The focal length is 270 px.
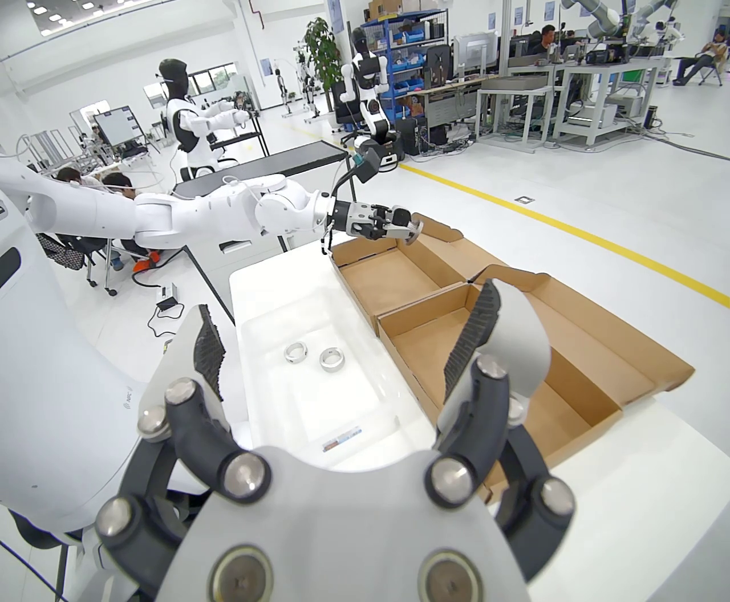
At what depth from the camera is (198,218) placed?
1.664 feet

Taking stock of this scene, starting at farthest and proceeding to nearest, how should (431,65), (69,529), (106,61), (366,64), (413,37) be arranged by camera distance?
1. (106,61)
2. (413,37)
3. (431,65)
4. (366,64)
5. (69,529)

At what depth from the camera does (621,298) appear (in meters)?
1.43

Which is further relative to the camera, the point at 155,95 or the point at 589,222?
the point at 155,95

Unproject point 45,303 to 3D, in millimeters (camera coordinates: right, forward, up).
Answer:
(-364, 307, -17)

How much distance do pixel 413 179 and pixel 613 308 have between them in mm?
2466

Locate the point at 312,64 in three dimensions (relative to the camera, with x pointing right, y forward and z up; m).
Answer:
(-0.758, 5.105, 4.329)

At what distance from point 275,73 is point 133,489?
680.7 cm

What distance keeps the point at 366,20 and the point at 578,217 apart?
4661 millimetres

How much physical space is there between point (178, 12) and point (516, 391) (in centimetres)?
738.5

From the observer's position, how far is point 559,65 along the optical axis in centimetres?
307.3

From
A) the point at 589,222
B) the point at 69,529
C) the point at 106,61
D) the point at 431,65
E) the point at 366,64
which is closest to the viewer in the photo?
the point at 69,529

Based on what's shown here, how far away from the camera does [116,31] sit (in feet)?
14.34

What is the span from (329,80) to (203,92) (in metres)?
2.77

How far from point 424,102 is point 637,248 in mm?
3116

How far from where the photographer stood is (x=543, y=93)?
3079mm

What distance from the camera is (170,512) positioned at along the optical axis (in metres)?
0.06

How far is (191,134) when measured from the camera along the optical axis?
5.820 ft

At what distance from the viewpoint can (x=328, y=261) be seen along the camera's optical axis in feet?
2.78

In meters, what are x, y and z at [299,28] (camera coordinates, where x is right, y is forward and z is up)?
(-0.981, 4.904, 4.912)

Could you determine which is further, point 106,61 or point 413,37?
point 106,61

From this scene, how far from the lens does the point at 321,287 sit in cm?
75.6

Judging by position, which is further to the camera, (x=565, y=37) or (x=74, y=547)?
(x=565, y=37)
